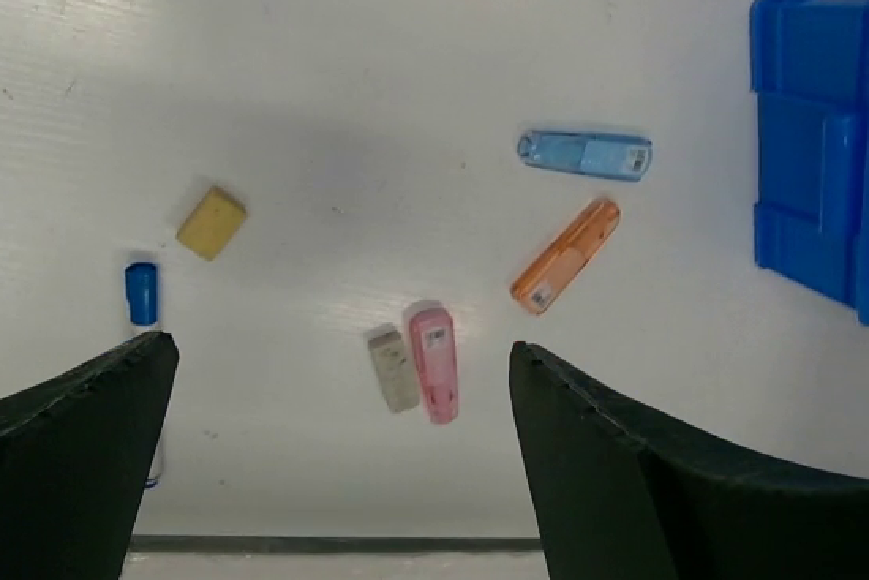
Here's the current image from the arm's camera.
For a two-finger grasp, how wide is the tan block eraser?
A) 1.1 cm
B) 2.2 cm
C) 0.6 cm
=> B) 2.2 cm
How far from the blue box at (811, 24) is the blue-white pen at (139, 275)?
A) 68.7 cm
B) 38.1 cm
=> B) 38.1 cm
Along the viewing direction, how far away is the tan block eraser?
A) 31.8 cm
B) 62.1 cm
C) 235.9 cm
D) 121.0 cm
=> A) 31.8 cm
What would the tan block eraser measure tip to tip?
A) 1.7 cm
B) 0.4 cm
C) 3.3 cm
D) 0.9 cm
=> C) 3.3 cm
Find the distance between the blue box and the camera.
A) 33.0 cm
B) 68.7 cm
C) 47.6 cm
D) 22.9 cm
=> A) 33.0 cm
